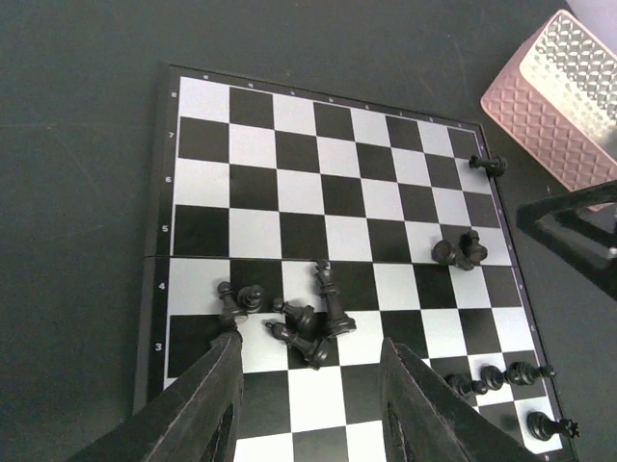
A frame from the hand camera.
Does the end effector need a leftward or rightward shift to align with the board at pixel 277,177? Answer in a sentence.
The lateral correction needed for the board at pixel 277,177 is to the left.

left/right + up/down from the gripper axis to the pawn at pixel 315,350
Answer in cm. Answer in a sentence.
The sideways and vertical offset from the gripper's axis to the pawn at pixel 315,350 is 0.1 centimeters right and 7.2 centimeters down.

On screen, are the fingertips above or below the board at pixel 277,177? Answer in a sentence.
In the photo, the fingertips are below the board at pixel 277,177.

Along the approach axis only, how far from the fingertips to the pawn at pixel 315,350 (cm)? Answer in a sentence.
Measured along the approach axis, the fingertips are short of the pawn at pixel 315,350 by 8.2 centimeters.

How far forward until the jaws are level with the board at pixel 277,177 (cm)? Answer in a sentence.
To be level with the board at pixel 277,177, the gripper must still advance 17.0 centimeters.

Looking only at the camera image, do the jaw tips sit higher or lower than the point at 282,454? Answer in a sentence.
The jaw tips are higher in the camera image.

